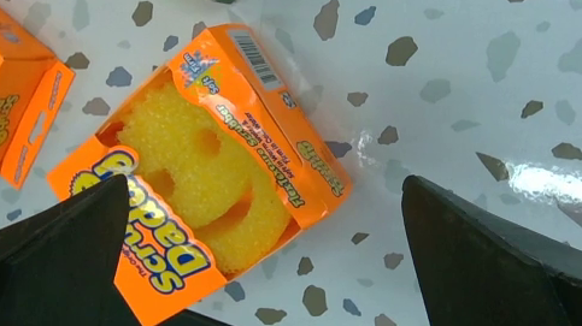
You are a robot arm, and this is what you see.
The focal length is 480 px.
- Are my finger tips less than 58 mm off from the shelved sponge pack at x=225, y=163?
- No.
